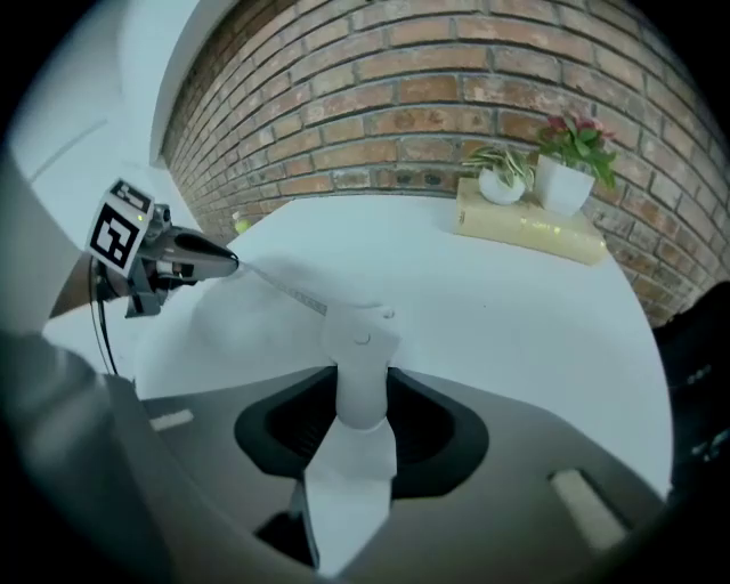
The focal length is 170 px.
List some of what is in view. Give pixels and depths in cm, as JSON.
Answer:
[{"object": "tape measure", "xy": [361, 339], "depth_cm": 11.7}]

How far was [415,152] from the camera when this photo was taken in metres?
0.284

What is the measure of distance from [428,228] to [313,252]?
17.9cm

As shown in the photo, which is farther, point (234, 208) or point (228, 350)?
point (234, 208)

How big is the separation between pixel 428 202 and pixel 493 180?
16.3 centimetres

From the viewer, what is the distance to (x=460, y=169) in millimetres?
268

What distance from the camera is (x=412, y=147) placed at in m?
0.280

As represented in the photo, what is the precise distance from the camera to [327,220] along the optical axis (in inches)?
12.93

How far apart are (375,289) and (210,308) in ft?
0.826

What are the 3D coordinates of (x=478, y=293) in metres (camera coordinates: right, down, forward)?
(0.111, 0.008, 0.151)

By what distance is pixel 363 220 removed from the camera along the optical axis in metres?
0.299

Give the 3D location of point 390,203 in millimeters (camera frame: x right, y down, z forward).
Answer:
(53, -170, 334)

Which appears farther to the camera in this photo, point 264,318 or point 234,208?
point 234,208

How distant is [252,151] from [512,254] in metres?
0.747

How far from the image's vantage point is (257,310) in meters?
0.190

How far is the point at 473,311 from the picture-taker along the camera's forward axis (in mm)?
140

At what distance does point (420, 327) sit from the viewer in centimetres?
14.2

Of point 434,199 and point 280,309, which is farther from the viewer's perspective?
point 434,199
